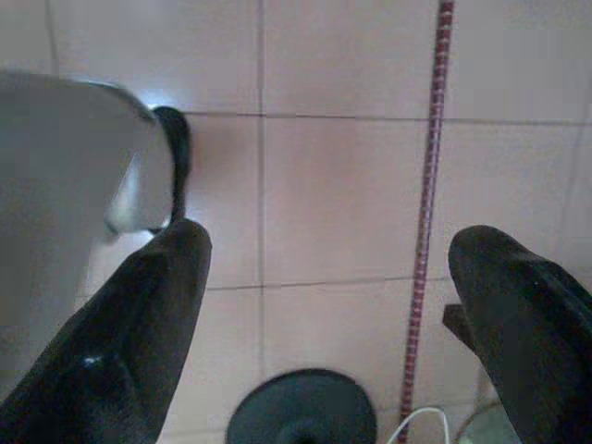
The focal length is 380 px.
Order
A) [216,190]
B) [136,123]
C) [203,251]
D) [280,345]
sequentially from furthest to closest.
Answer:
[280,345] > [216,190] > [136,123] > [203,251]

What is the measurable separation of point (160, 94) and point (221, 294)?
0.332 meters

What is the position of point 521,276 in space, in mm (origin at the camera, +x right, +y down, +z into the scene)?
(44, 12, 71)

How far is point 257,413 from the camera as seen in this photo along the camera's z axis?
68.8 centimetres

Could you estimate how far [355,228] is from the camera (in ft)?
2.153

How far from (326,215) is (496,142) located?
33.5 centimetres

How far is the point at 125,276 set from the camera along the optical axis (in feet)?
0.226

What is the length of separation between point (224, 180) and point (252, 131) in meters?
0.089

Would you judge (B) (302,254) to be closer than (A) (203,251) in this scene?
No

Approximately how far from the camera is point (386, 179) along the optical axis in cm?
64.3

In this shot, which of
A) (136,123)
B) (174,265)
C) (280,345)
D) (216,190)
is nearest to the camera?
(174,265)

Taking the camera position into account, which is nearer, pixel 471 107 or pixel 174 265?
pixel 174 265

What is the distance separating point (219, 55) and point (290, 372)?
55.7 centimetres

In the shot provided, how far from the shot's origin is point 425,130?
2.078 feet

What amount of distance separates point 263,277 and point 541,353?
0.596 m

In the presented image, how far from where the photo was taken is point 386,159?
63.4cm

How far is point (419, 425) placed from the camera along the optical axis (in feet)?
2.594

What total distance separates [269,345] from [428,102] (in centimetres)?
50.8

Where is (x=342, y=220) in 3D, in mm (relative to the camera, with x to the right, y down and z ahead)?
(86, 7, 648)

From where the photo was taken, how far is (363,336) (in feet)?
2.340

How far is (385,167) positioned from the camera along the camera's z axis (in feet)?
2.090

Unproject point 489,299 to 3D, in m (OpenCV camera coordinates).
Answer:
(0.043, 0.018, 0.081)

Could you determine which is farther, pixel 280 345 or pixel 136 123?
pixel 280 345
